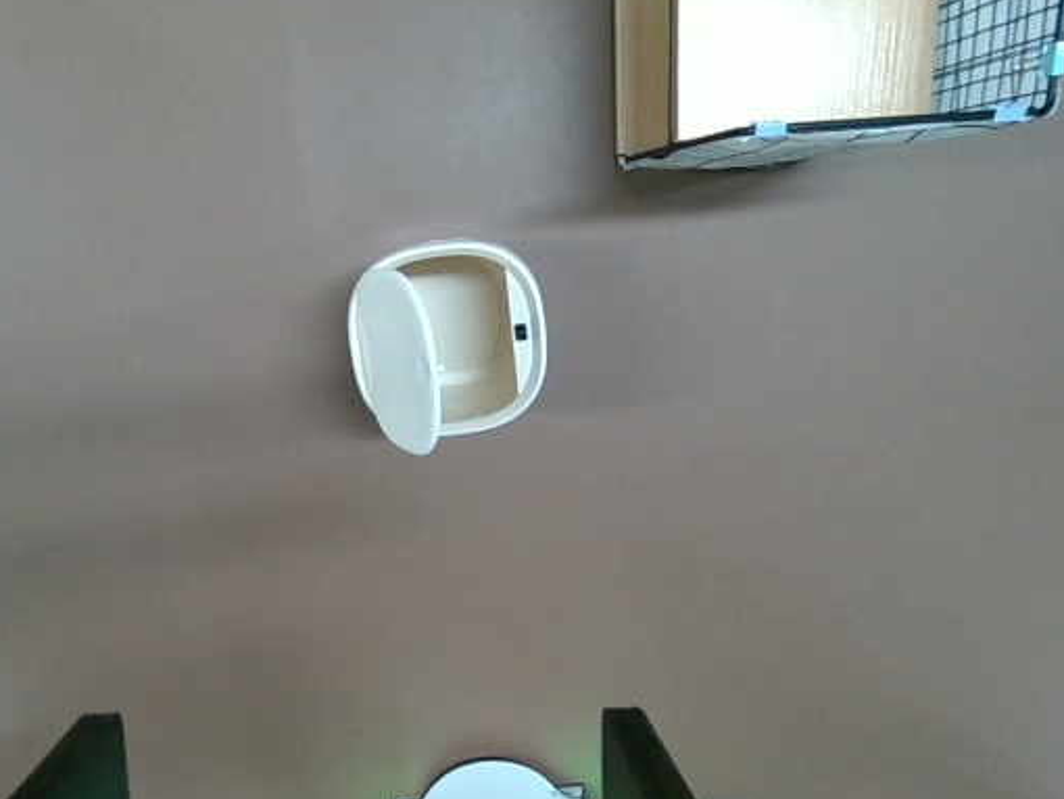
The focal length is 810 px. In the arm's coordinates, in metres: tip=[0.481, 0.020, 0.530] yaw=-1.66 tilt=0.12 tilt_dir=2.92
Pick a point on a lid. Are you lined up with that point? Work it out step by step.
Lid: pixel (393, 328)
Where the gripper would land: (418, 359)
Gap right in the image ≈ -0.017 m
Gap up in the image ≈ 0.020 m
Image right, in the arm's axes = (cos(yaw), sin(yaw)) = (cos(-1.66), sin(-1.66)) = (-0.089, -0.996)
Image up, in the arm's axes = (-sin(yaw), cos(yaw)) = (0.996, -0.089)
Move = gap right * image right + gap up * image up = -0.017 * (-0.089, -0.996) + 0.020 * (0.996, -0.089) = (0.021, 0.015) m
New position = tip + move = (0.481, 0.020) + (0.021, 0.015) = (0.502, 0.035) m
Length of the move = sqrt(0.021^2 + 0.015^2) = 0.026 m
Lined up (within 0.02 m)? 0.026 >= 0.02, so no
